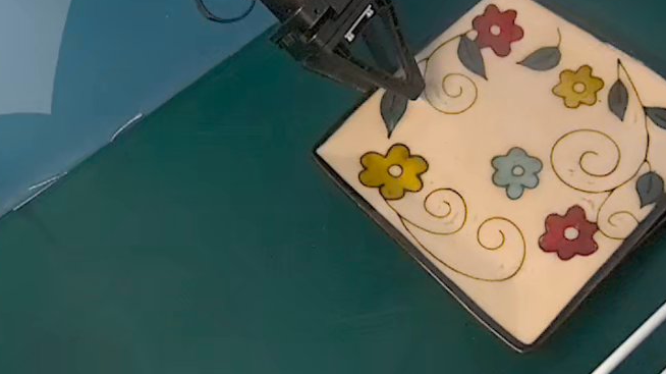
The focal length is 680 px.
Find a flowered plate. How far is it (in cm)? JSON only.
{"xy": [518, 175], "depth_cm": 48.4}
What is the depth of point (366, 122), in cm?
54.4
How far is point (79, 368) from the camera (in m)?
0.511
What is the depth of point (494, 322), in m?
0.424
